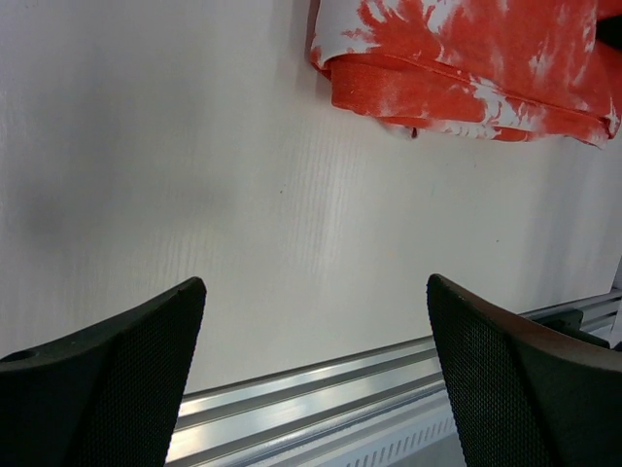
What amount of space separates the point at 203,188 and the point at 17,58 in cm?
8.9

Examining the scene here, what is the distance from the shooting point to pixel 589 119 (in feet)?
1.061

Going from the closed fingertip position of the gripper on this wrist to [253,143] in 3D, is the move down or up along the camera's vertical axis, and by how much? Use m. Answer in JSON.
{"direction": "up", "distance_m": 0.068}

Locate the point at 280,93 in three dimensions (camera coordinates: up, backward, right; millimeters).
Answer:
(78, -210, -20)

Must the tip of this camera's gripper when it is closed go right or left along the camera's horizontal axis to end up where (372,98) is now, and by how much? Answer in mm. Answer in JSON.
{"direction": "right", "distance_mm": 32}

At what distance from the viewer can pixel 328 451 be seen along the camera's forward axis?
31.1 centimetres

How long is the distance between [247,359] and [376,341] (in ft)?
0.386

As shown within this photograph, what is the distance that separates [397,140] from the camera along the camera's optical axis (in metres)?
0.269

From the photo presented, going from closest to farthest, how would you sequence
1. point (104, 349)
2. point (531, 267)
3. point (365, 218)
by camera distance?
1. point (104, 349)
2. point (365, 218)
3. point (531, 267)

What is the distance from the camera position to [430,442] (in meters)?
0.411

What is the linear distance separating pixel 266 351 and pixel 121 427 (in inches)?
6.58

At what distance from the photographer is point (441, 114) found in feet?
0.768

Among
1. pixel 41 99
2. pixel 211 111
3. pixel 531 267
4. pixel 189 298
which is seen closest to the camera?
pixel 189 298

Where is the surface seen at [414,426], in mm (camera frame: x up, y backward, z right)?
(-192, -380, 98)

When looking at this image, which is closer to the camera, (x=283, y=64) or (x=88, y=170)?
(x=88, y=170)

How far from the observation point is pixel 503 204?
0.374m

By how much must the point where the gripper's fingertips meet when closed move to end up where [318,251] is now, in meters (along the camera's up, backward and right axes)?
(0.008, -0.104, 0.003)

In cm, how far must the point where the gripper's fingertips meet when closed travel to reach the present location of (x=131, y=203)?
9.7

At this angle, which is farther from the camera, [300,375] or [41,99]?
[300,375]

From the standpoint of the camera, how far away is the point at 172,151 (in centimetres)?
18.5

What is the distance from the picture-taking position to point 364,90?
201 mm

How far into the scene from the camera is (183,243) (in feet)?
0.655

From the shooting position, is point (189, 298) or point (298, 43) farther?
point (298, 43)

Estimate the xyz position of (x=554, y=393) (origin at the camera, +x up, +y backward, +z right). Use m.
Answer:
(-0.029, -0.068, 0.043)

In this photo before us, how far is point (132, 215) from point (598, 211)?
59.5 cm

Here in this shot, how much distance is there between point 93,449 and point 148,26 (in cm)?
16.4

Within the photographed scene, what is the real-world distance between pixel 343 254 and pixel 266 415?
0.124m
